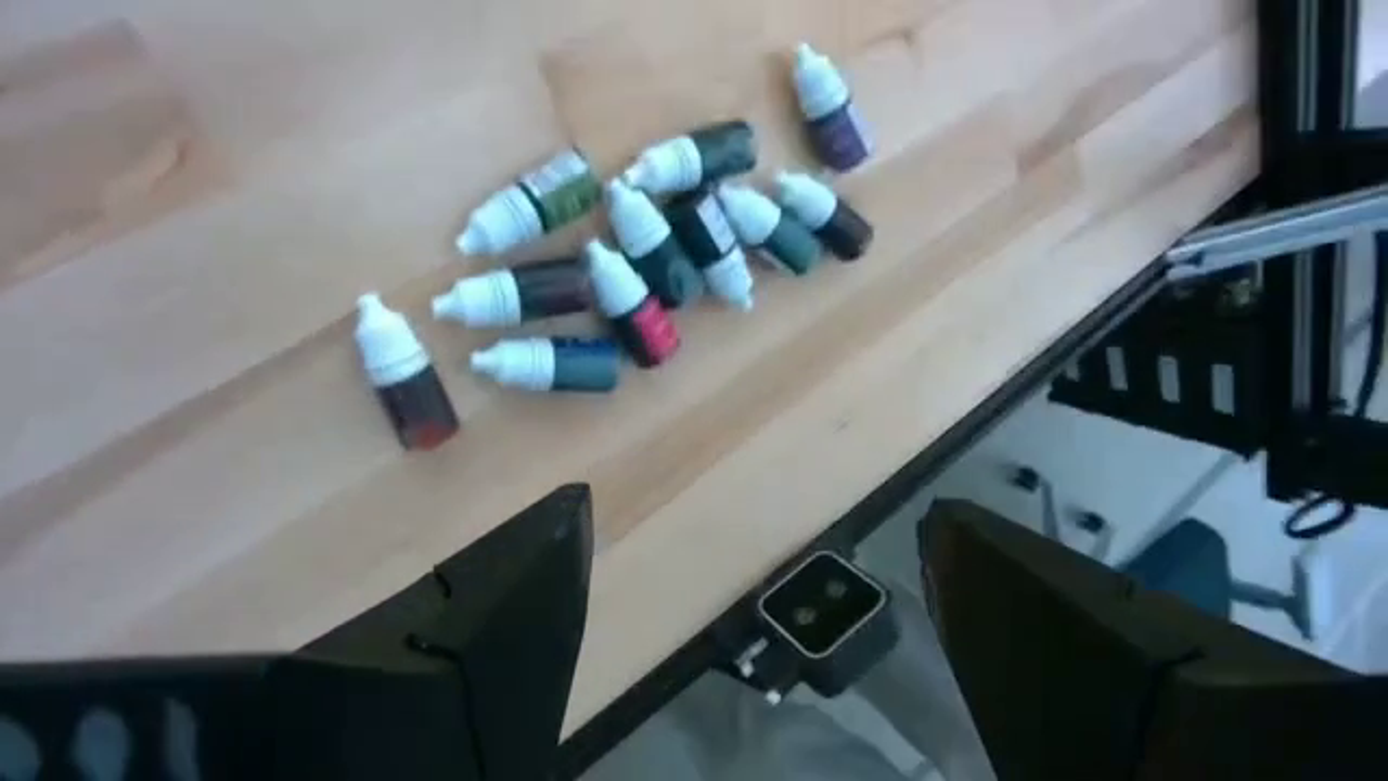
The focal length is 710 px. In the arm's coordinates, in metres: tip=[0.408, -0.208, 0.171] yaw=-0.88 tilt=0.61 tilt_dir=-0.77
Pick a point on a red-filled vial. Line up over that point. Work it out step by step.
Red-filled vial: at (402, 376)
Spot straight below the gripper: (477, 354)
Error right in the image: about -0.023 m
Error up in the image: about -0.003 m
Image right, in the arm's axes = (cos(yaw), sin(yaw)) = (cos(-0.88), sin(-0.88)) = (0.637, -0.771)
Image up, in the arm's axes = (-sin(yaw), cos(yaw)) = (0.771, 0.637)
Move = error right * image right + error up * image up = -0.023 * (0.637, -0.771) + (-0.003) * (0.771, 0.637) = (-0.017, 0.016) m
New position = tip + move = (0.408, -0.208) + (-0.017, 0.016) = (0.391, -0.192) m
Distance to move = sqrt((-0.017)^2 + 0.016^2) = 0.023 m
Lined up before the move (within 0.02 m)? 0.023 >= 0.02, so no
